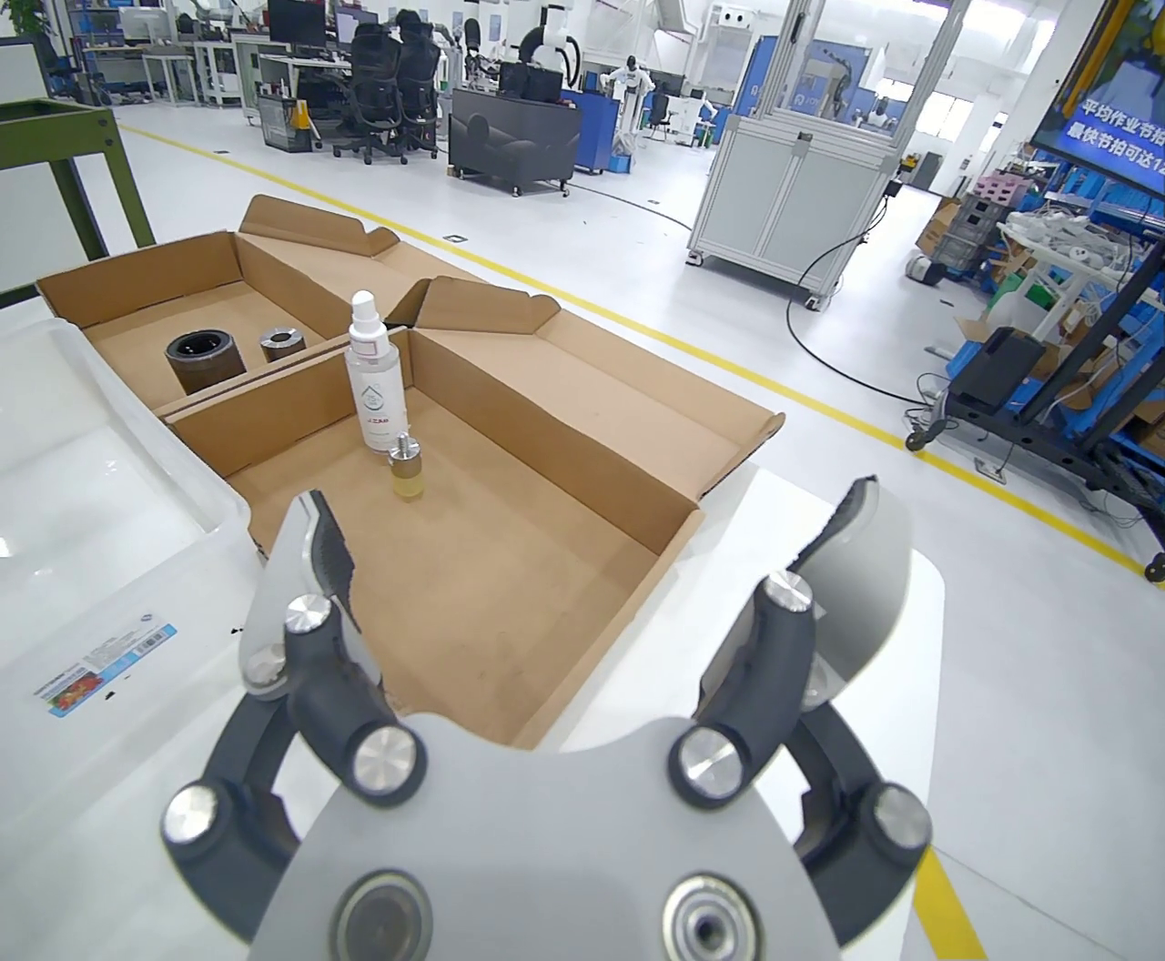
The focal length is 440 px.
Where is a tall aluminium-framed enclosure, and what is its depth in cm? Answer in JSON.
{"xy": [774, 210], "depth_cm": 251.4}
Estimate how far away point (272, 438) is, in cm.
36.3
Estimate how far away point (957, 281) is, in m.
3.637
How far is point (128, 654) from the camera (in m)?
0.202
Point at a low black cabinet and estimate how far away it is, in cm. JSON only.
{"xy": [514, 137], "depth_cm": 311.3}
